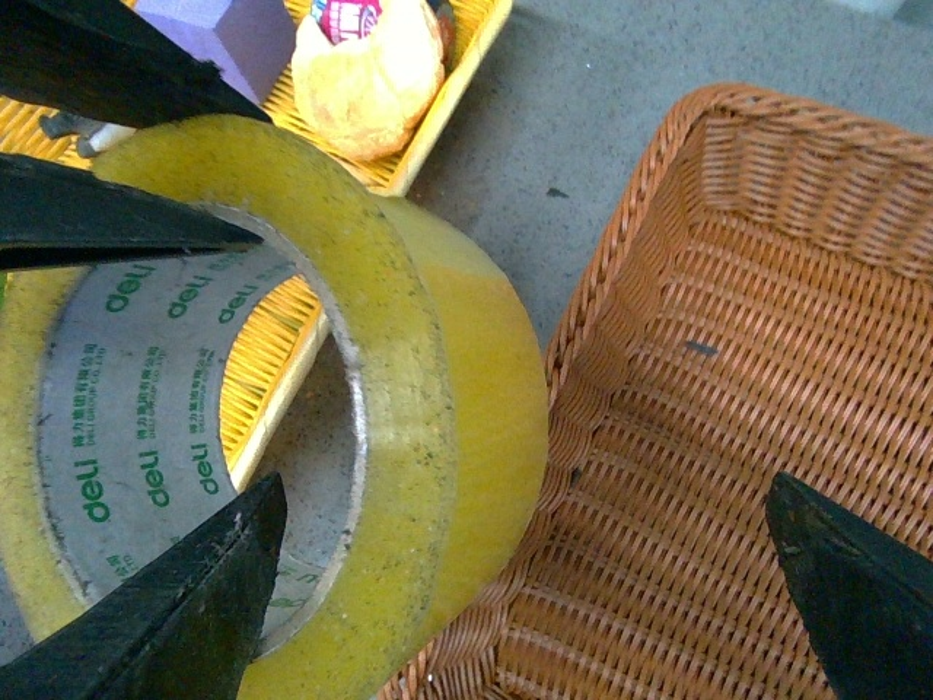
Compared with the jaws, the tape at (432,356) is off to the left.
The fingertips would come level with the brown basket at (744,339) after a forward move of 19 cm.
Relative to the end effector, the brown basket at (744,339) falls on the right.
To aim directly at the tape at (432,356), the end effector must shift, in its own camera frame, up.
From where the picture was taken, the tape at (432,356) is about 8 cm away.
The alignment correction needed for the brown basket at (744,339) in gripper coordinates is 13 cm right and 7 cm down.
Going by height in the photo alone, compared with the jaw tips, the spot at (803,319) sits higher.
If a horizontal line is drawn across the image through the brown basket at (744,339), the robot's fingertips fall below it.
